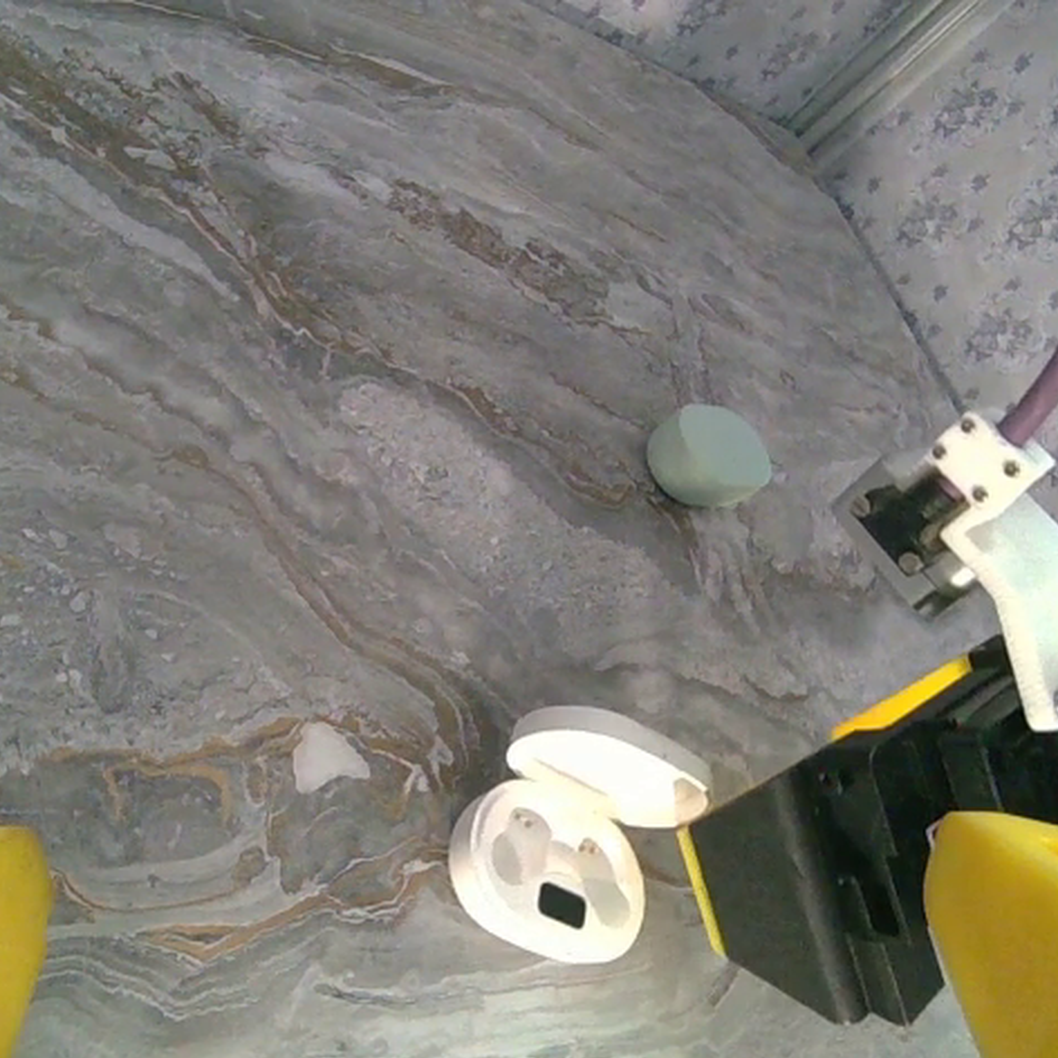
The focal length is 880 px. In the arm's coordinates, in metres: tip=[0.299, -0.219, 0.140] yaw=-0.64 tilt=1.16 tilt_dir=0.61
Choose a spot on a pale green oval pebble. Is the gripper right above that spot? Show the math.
Pale green oval pebble: at (709, 456)
Where the gripper would land: (125, 1001)
Offset right in the picture ≈ 0.180 m
Offset up in the picture ≈ 0.210 m
Picture right, in the arm's axes = (cos(yaw), sin(yaw)) = (cos(-0.64), sin(-0.64)) = (0.802, -0.597)
Picture up, in the arm's axes = (-sin(yaw), cos(yaw)) = (0.597, 0.802)
Move = offset right * picture right + offset up * picture up = 0.180 * (0.802, -0.597) + 0.210 * (0.597, 0.802) = (0.270, 0.061) m
New position = tip + move = (0.299, -0.219) + (0.270, 0.061) = (0.569, -0.158) m
Length of the move = sqrt(0.270^2 + 0.061^2) = 0.277 m
Lined up (within 0.02 m)? 0.277 >= 0.02, so no
